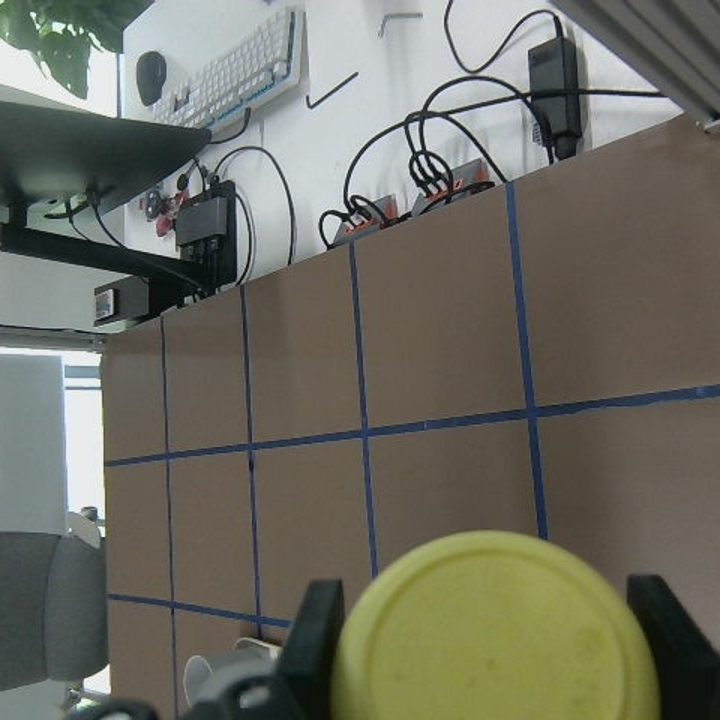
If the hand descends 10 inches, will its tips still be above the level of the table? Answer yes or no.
Yes.
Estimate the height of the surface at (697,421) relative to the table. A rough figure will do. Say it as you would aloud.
Zero inches.
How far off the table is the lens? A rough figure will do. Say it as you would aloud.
Twenty-three inches.
